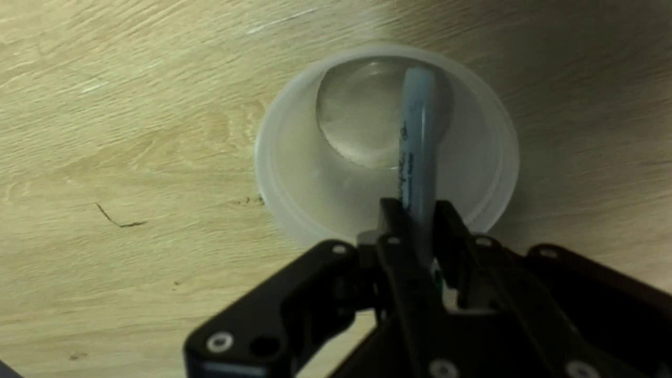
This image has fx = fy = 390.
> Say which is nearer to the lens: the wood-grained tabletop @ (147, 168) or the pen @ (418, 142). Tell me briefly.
The pen, by the look of it.
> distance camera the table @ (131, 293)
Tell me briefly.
Around 37.5 cm.
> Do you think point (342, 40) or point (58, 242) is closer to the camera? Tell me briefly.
Pretty sure it's point (342, 40).
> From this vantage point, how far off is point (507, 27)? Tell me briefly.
I'd say 20.9 cm.
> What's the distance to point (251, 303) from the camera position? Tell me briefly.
Approximately 9.5 cm.
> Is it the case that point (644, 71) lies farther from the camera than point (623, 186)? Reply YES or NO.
NO.
